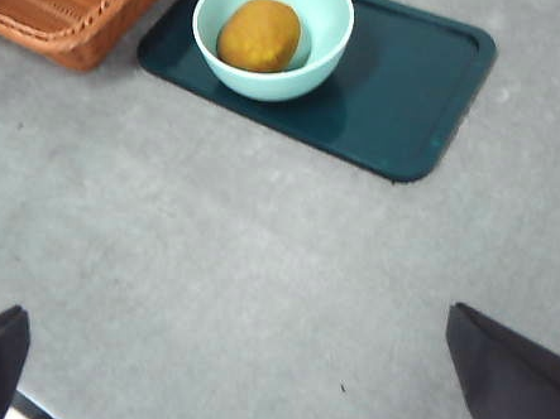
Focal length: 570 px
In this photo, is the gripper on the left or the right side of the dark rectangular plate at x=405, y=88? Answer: Left.
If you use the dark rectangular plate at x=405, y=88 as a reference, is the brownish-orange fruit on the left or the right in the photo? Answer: Left.
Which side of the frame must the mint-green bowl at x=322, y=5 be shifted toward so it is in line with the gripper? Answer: Left.
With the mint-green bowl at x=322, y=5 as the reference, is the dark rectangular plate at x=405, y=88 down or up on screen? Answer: Down.
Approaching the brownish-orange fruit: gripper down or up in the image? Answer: Up.
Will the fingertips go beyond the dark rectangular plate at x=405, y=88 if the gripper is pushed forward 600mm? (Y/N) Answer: Y.
